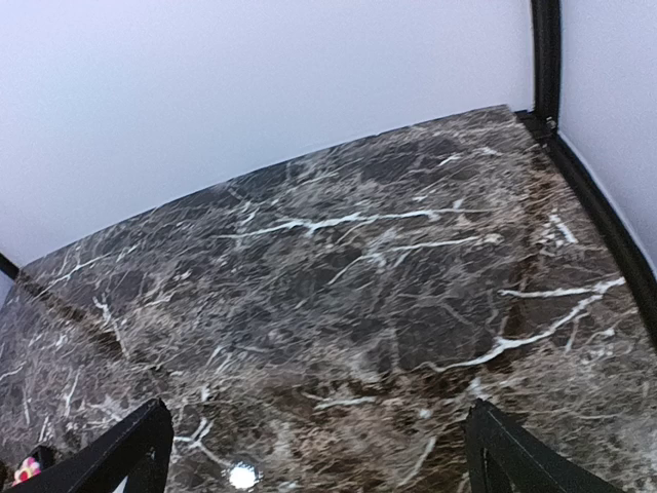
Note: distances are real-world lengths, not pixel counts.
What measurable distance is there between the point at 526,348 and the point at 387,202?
0.680 feet

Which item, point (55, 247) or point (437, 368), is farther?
point (55, 247)

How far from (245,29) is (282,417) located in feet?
1.341

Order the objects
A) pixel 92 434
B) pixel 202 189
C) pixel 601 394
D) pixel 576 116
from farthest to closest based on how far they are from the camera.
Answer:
1. pixel 202 189
2. pixel 576 116
3. pixel 92 434
4. pixel 601 394

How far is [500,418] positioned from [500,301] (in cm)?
20.8

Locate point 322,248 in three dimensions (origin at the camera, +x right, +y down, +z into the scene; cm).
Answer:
(0.4, 0.1, 36.4)

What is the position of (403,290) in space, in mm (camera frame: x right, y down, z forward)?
(74, 38, 300)

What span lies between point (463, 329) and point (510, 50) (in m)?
0.357

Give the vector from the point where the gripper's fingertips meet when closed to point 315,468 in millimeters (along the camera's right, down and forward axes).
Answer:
(-3, 115, 134)

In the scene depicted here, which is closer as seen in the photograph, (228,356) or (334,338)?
(334,338)

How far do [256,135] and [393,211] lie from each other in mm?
227

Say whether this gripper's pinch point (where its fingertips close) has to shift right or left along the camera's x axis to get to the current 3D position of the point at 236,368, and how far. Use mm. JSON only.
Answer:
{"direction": "left", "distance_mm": 77}

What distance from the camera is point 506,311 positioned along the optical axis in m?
0.252

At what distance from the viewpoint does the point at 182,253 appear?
44.5 centimetres

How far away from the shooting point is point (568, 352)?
0.211m

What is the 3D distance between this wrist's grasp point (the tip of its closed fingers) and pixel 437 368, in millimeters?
182

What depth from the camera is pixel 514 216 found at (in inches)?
11.90

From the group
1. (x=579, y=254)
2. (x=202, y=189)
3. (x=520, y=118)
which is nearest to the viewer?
(x=579, y=254)

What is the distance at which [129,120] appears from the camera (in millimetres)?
435

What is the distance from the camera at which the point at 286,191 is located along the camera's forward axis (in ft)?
1.458

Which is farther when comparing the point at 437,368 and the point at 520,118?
the point at 520,118

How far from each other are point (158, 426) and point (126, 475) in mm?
20

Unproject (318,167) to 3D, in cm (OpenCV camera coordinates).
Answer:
(0.0, -10.3, 45.3)

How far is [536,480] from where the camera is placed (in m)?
0.055

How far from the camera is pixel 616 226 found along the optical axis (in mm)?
276

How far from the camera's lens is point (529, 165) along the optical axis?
33.2cm

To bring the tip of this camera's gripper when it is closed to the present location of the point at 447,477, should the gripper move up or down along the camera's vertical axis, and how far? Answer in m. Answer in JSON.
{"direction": "down", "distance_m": 0.105}
